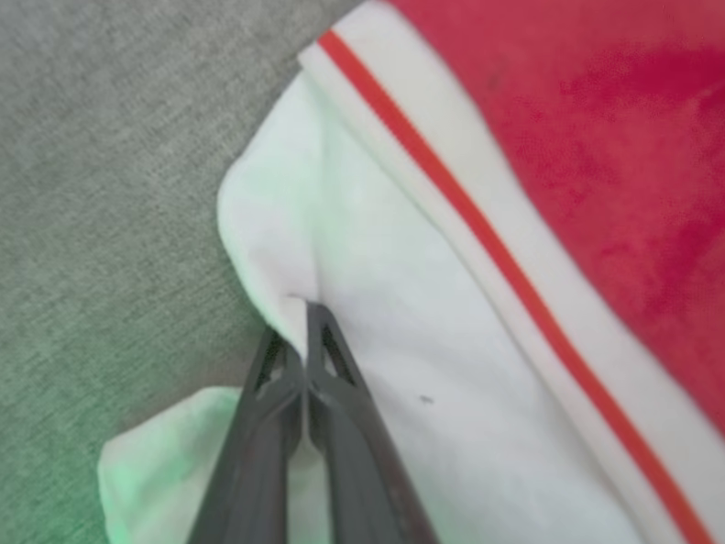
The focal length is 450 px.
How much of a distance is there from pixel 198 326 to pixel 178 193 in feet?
0.099

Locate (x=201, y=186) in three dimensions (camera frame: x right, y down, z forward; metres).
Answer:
(-0.036, -0.019, 0.097)

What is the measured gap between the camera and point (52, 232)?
0.308 feet

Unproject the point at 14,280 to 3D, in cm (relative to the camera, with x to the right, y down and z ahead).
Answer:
(-7.9, 0.2, 9.4)

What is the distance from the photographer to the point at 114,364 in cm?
9.6

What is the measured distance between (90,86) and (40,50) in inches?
0.62

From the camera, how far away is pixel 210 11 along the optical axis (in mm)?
99

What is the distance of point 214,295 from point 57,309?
0.036 metres

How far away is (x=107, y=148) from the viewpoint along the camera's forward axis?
0.095 m

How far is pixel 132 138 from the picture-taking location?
0.096 m

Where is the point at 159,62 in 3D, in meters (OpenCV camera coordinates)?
(-0.047, -0.048, 0.097)

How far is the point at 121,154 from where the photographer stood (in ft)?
0.314

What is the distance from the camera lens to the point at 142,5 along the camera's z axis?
9.7 centimetres

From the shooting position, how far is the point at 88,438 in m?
0.096

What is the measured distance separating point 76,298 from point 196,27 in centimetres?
6.8

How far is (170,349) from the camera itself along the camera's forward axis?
97 millimetres

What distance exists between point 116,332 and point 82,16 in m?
0.075

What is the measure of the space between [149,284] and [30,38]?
66 mm
